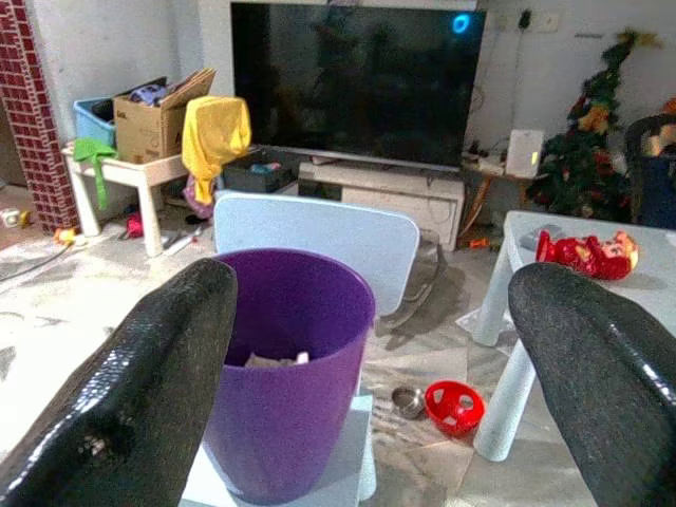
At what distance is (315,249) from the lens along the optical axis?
0.756 metres

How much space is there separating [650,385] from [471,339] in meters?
1.418

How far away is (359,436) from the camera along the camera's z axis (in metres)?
0.723

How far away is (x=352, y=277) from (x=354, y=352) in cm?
15.4

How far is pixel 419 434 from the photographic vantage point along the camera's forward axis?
3.453ft

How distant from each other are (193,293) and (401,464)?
1.039m

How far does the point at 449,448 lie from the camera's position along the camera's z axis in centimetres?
101.8

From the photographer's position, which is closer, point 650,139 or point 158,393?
point 158,393

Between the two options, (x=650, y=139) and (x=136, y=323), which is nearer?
(x=136, y=323)

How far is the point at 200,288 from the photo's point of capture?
3.15 inches

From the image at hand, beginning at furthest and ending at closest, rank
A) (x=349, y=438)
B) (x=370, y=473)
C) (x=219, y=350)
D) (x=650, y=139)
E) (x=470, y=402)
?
(x=650, y=139) → (x=470, y=402) → (x=370, y=473) → (x=349, y=438) → (x=219, y=350)

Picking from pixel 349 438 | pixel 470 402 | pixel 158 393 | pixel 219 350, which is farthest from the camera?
pixel 470 402

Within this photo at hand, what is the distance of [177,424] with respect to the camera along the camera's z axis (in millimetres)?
67

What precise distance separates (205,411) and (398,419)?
43.53 inches

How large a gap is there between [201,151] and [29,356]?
88.0 cm

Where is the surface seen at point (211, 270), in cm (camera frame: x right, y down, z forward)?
(-2.6, 0.5, 8.9)

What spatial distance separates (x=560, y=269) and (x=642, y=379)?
0.103ft

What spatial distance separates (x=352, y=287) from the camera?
24.63 inches

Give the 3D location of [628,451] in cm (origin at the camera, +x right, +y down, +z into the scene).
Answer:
(4.4, 3.1, 6.5)

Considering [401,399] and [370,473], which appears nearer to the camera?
[370,473]

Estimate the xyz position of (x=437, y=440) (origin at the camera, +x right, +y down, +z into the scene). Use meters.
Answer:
(0.244, 0.473, 1.039)

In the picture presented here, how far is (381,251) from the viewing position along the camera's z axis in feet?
2.416

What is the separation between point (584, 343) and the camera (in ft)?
0.239
